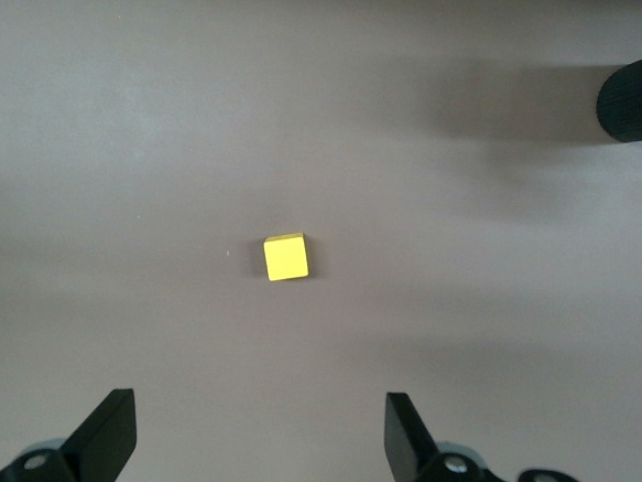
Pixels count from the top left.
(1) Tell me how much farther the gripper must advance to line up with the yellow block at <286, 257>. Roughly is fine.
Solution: About 36 centimetres.
